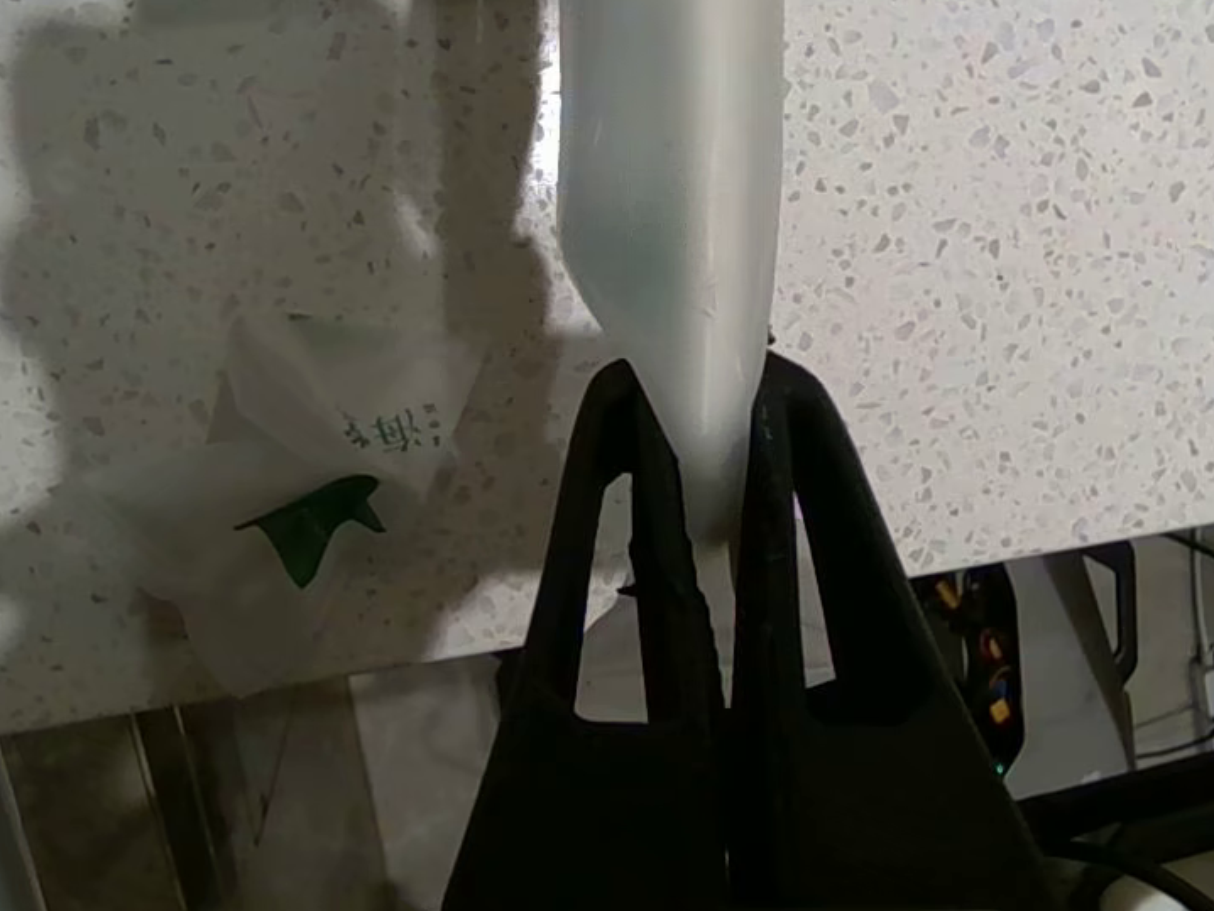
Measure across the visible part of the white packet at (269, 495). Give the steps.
Physical size ≈ 7.4 cm
Opposite edges: (171, 600), (419, 335)
Size in pixels = √((419 − 171)² + (600 − 335)²) = 363 px
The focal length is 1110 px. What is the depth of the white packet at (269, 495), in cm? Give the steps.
Distance from the camera = focal length × physical size ÷ size in pixels = 1110 × 7.4 ÷ 363 = 22.6 cm
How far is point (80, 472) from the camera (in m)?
0.235
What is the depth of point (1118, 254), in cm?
25.7
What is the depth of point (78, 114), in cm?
21.6
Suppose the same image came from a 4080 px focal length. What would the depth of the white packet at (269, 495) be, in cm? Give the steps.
Distance from the camera = focal length × physical size ÷ size in pixels = 4080 × 7.4 ÷ 363 = 83.2 cm
